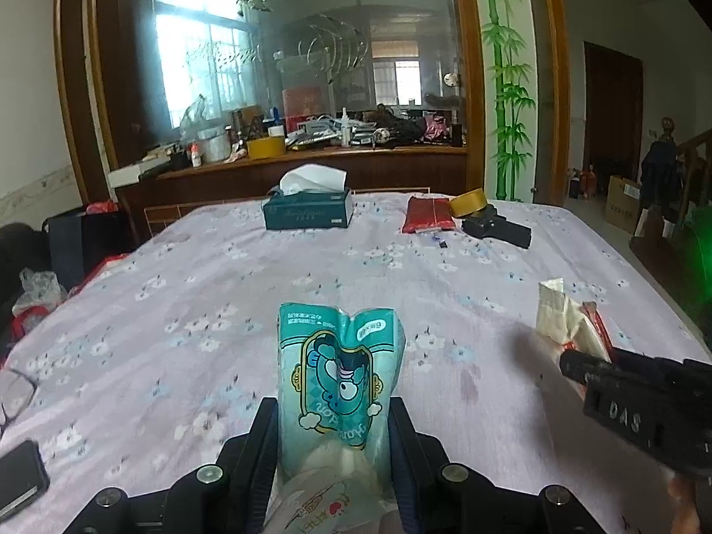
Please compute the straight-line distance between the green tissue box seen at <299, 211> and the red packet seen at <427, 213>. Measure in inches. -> 8.6 in
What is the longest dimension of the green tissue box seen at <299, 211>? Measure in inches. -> 6.0 in
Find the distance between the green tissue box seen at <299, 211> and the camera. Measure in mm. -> 565 mm
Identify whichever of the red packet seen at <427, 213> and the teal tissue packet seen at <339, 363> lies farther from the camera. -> the red packet
